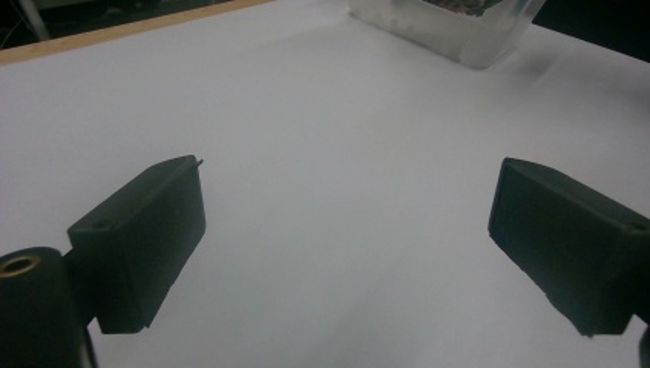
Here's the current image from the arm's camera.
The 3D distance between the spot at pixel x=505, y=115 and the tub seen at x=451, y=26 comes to 13.1cm.
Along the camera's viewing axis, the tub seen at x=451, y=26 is 38.9cm out.
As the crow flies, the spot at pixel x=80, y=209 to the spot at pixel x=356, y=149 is 19.6cm.
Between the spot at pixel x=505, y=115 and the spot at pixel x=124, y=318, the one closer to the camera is the spot at pixel x=124, y=318.
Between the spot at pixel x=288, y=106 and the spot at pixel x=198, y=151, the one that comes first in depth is the spot at pixel x=198, y=151.
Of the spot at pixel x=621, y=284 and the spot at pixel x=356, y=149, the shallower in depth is the spot at pixel x=621, y=284.
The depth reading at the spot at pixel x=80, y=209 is 20.6cm.
